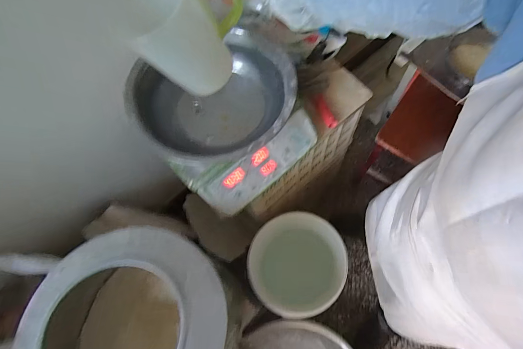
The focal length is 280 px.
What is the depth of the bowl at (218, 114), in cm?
62.6
